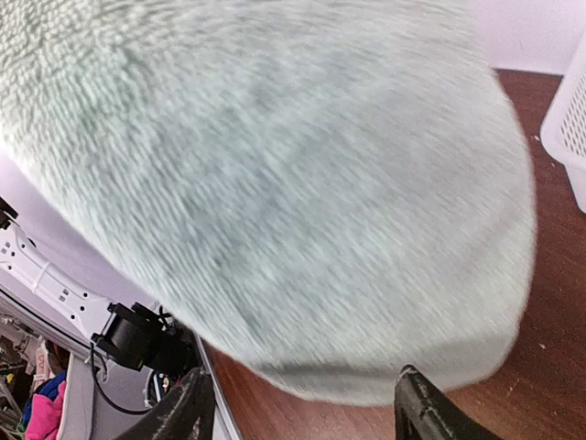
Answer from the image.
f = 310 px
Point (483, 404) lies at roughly 19 centimeters from the camera.
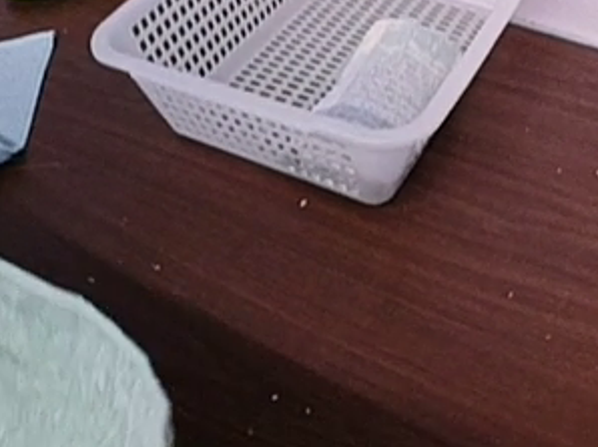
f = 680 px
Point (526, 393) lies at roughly 38 centimeters from the camera.
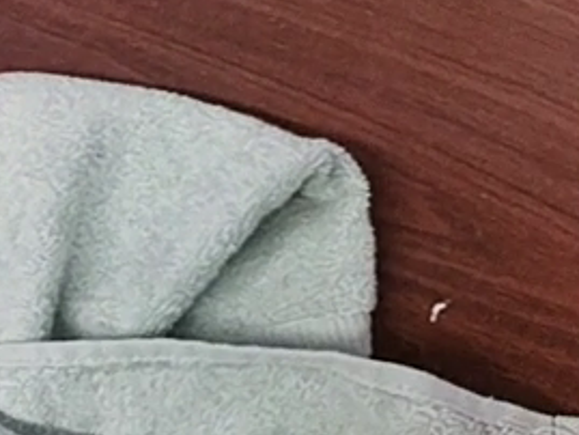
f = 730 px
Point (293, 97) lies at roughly 25 centimeters from the camera.
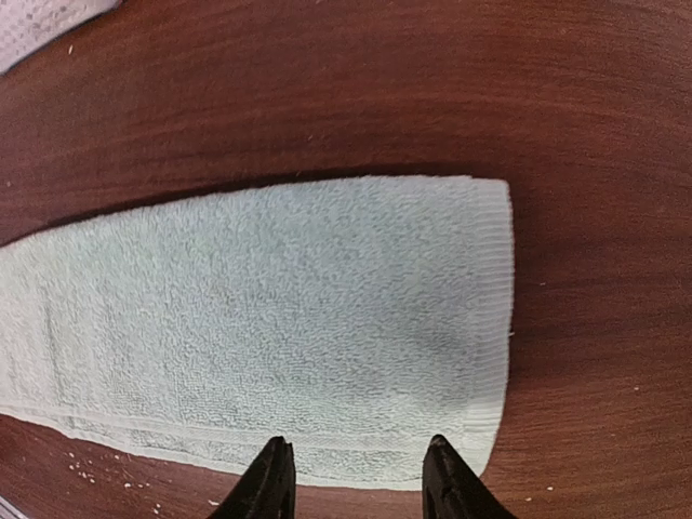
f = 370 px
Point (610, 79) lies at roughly 13 centimeters from the camera.
